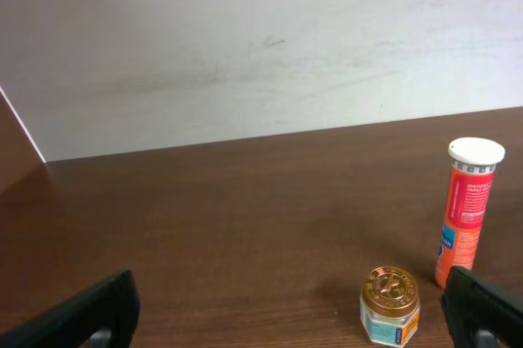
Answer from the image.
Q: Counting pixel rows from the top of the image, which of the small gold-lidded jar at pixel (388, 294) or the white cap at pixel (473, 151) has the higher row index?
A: the small gold-lidded jar
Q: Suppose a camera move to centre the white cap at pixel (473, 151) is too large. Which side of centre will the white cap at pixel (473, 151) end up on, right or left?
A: left
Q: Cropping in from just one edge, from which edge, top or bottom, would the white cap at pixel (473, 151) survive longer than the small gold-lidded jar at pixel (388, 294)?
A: bottom
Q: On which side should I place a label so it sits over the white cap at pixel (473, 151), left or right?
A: right
